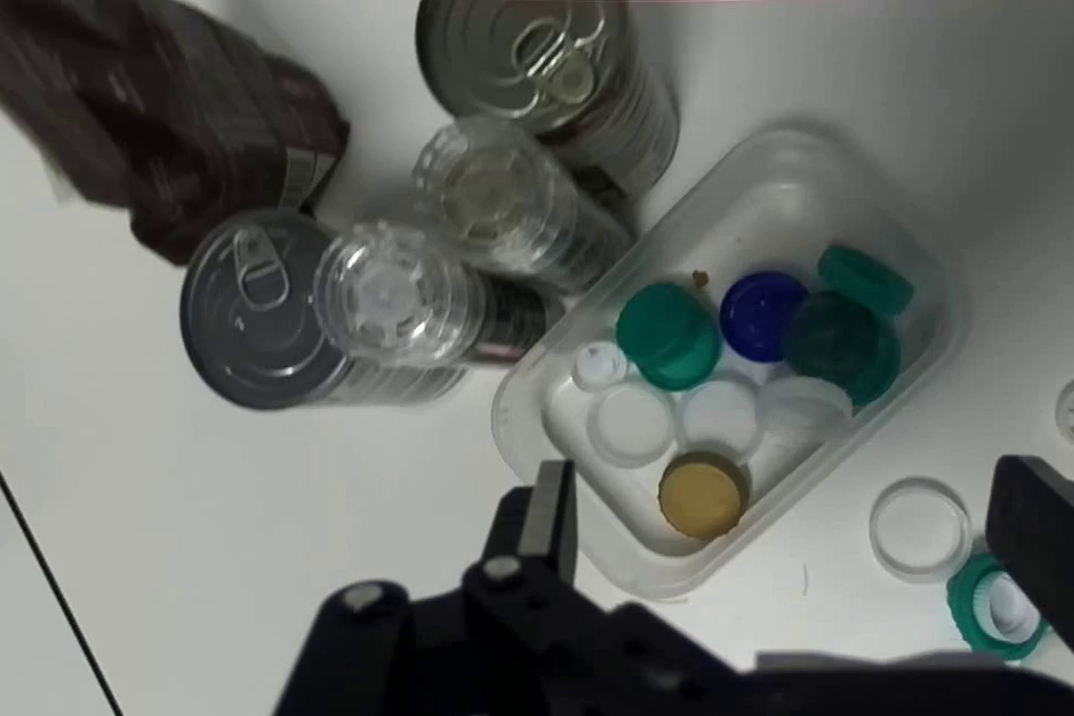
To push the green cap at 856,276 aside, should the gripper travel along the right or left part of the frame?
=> right
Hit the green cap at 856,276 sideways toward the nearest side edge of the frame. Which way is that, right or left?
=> right
